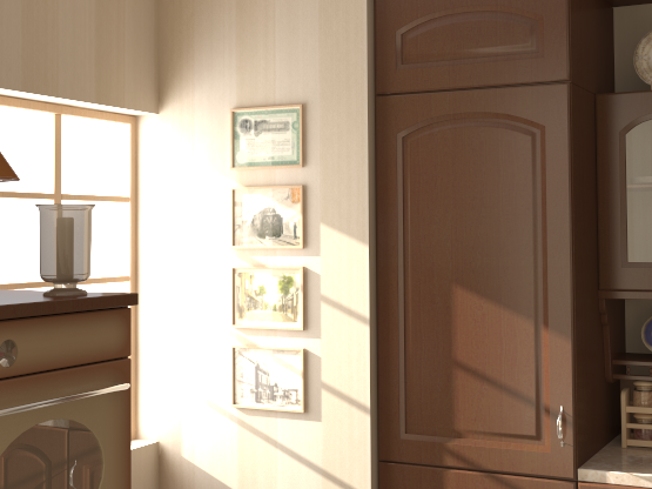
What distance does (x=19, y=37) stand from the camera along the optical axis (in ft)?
9.62

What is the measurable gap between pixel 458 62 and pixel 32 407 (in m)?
1.58

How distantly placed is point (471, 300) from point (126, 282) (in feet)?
3.97

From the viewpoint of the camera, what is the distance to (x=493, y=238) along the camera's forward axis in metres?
3.03

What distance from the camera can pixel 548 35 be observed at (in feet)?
9.64

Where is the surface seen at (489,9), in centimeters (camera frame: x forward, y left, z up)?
(302, -48, 69)

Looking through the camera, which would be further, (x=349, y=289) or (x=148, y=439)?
(x=148, y=439)

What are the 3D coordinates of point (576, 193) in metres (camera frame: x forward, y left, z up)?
(2.96, -0.71, 0.15)

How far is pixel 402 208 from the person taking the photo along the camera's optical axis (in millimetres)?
3160

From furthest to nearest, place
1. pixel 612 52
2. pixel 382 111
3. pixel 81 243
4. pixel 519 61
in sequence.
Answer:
pixel 612 52
pixel 382 111
pixel 519 61
pixel 81 243

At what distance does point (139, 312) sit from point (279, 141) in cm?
78

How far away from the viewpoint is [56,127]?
3222mm

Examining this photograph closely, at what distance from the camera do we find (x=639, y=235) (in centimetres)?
313

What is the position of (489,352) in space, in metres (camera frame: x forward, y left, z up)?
(3.04, -0.47, -0.31)

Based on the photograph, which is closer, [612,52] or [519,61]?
[519,61]

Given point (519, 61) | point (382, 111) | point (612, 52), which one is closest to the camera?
point (519, 61)

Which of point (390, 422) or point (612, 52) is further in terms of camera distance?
point (612, 52)

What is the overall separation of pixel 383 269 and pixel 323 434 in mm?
543

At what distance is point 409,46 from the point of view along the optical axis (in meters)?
3.14

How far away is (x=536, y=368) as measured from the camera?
298 cm

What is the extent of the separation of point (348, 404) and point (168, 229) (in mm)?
858

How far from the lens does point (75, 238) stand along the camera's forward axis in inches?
98.6

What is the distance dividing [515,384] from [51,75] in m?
1.62
